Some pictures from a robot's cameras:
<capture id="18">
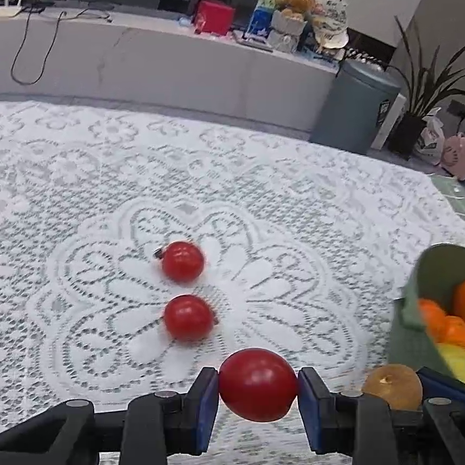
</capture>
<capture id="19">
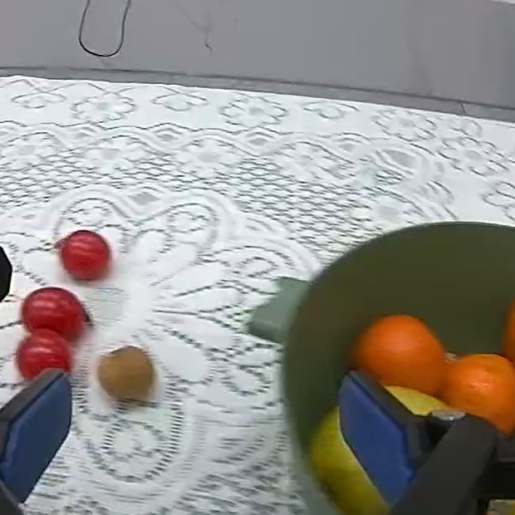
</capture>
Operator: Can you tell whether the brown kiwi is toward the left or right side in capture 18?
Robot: right
